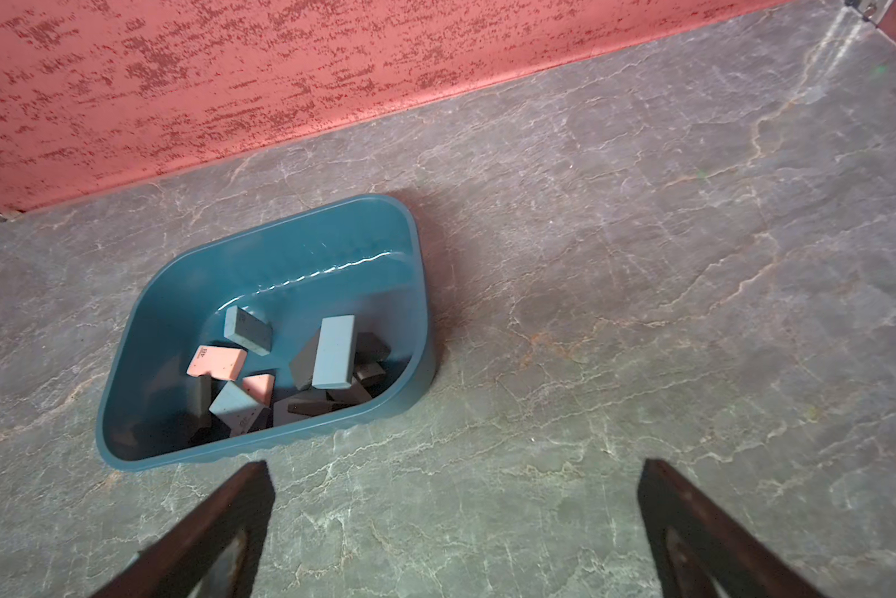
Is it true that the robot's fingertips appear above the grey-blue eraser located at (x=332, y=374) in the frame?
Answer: No.
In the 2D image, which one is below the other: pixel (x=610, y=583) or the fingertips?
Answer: Pixel (x=610, y=583).
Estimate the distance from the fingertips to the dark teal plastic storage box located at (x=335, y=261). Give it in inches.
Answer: Around 11 in.
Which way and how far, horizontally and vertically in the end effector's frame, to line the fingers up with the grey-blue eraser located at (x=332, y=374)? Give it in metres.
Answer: 0.08 m to the left / 0.08 m down.
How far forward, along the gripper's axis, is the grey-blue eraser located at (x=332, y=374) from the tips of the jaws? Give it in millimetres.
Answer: Around 129 mm.
